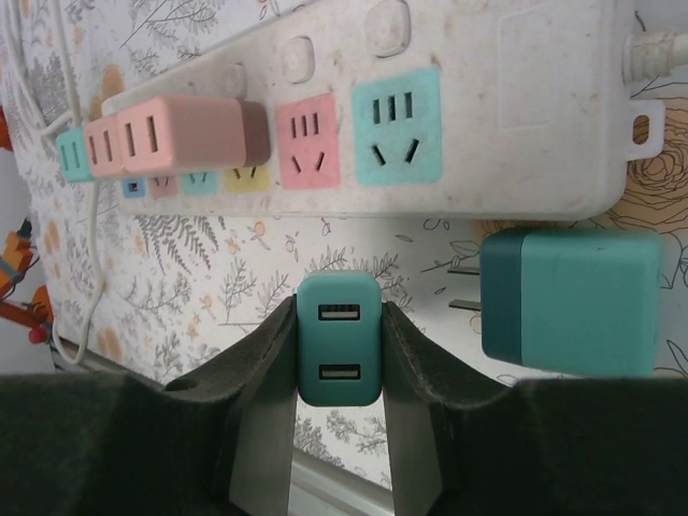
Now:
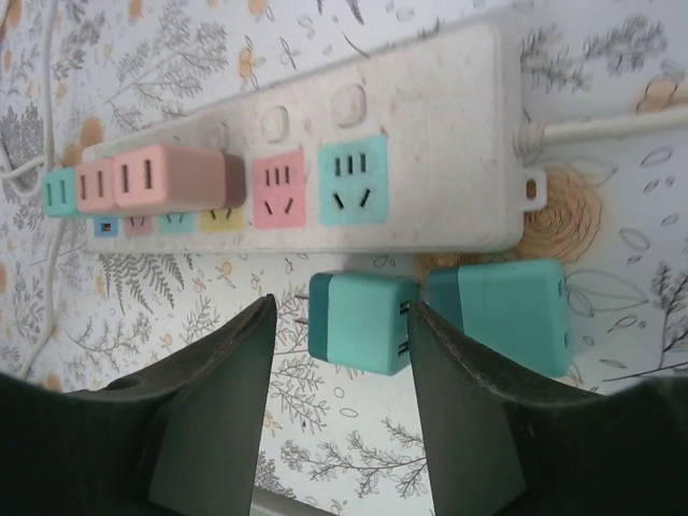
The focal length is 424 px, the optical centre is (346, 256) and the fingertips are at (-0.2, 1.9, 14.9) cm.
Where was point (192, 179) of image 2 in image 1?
[204, 135]
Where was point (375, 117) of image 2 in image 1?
[424, 42]
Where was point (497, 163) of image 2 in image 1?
[598, 99]
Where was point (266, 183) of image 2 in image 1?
[292, 134]
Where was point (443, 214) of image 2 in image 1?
[516, 171]
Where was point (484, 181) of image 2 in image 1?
[577, 124]
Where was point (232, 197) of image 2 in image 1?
[254, 153]
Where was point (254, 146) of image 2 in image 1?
[275, 89]
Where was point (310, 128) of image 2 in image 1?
[340, 62]
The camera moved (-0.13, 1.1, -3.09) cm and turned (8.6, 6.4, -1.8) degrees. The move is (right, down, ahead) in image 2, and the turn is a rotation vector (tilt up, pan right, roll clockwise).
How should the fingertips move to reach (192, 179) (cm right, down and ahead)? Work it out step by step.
In image 1: (204, 135)
Lens distortion: small
Without the rotation = (204, 135) rotated by (-8.6, -6.4, 1.8) degrees = (158, 193)
Parallax in x = 158 - 192 = -34 px
Pixels from centre = 158 - 346 = -188 px
Depth = (focal length * move right - pixels from centre * move ahead) / parallax = (424 * (-0.13) - (-188) * (-3.09)) / (-34) = (-55.12 - 580.92) / (-34) = -636.04 / (-34) = 18.7 cm
Right of the camera = (x - centre x) * depth / focal length = (192 - 346) * 18.7 / 424 = -6.8 cm
Down from the camera = (y - centre y) * depth / focal length = (179 - 256) * 18.7 / 424 = -3.4 cm
Offset = (right, down, depth) - fingertips = (-6.8, -3.4, 18.7) - (-0.2, 1.9, 14.9) = (-6.6, -5.3, 3.8) cm
Would closing now pinch that exact spot? no
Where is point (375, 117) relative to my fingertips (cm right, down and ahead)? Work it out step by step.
In image 1: (424, 42)
Lens distortion: small
Without the rotation = (424, 42) rotated by (-8.6, -6.4, 1.8) degrees = (378, 121)
Parallax in y = 121 - 117 = 4 px, too small to triangulate
Depth ~ 16.6 cm
Right of the camera = (x - centre x) * depth / focal length = (375 - 346) * 16.6 / 424 = 1.1 cm
Down from the camera = (y - centre y) * depth / focal length = (117 - 256) * 16.6 / 424 = -5.4 cm
Offset = (right, down, depth) - fingertips = (1.1, -5.4, 16.6) - (-0.2, 1.9, 14.9) = (1.3, -7.3, 1.7) cm
Would closing now pinch that exact spot? no
